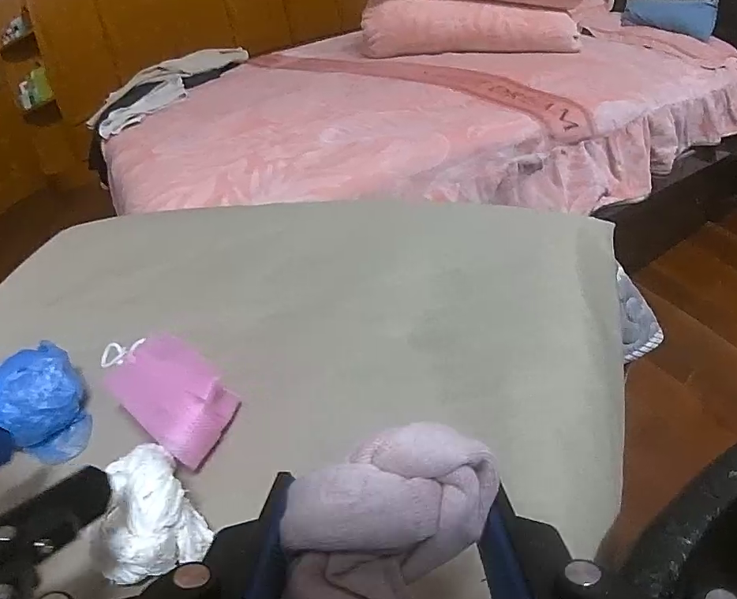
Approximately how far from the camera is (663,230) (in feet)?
3.290

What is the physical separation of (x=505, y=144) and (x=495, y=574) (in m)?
0.687

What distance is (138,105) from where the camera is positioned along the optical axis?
4.317 feet

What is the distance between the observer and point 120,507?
158 millimetres

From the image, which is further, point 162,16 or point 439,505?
point 162,16

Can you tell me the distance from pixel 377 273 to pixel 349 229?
67 mm

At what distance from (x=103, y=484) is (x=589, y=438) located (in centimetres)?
19.3

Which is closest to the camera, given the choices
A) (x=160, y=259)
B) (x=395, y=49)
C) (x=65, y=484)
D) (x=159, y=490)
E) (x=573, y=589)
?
(x=573, y=589)

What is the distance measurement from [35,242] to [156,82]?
4.001 ft

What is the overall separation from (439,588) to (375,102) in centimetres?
82.6

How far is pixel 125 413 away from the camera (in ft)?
0.791

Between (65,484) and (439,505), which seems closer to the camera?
(439,505)

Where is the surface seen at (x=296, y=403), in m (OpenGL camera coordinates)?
(-0.035, -0.050, -0.229)

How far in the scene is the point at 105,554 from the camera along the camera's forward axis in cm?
15.2

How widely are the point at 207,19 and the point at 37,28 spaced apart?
1082 millimetres

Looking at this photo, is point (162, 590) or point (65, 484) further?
point (65, 484)

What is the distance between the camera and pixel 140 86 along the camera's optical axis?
145.2cm

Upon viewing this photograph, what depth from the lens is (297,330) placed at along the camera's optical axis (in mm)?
274

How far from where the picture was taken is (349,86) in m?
0.973

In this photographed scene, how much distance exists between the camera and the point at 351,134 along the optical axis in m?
0.701

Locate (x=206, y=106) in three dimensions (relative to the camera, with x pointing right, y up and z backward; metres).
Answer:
(-0.408, 0.498, -1.118)

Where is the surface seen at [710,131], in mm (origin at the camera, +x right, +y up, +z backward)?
(872, 470, -978)

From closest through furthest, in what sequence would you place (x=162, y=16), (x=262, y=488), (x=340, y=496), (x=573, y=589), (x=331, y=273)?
(x=573, y=589) < (x=340, y=496) < (x=262, y=488) < (x=331, y=273) < (x=162, y=16)
